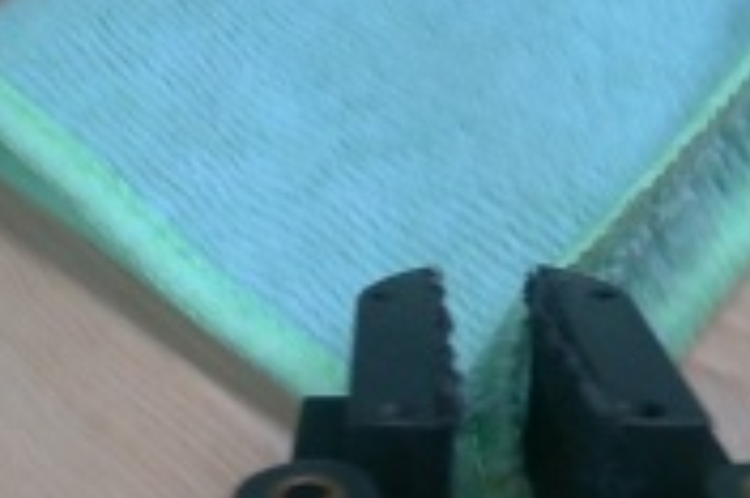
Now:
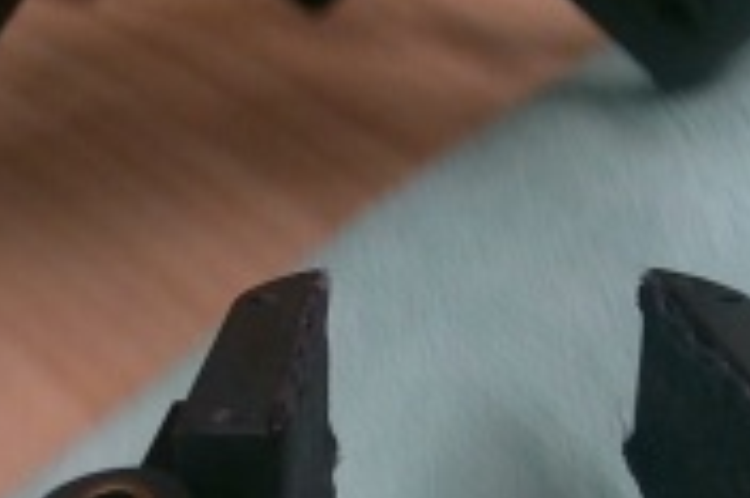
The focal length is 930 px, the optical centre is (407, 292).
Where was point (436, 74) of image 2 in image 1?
out of view
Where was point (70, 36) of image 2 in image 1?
out of view
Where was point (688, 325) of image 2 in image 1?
on the gripper
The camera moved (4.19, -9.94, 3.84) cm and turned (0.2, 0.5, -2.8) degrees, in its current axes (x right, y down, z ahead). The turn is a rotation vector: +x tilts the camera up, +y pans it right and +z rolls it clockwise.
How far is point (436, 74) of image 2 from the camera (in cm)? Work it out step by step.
Same point in image 1: out of view, so can't triangulate
Depth by eye ≈ 19.3 cm
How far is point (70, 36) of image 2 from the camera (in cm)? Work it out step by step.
Same point in image 1: out of view, so can't triangulate
Depth by eye ≈ 20.9 cm
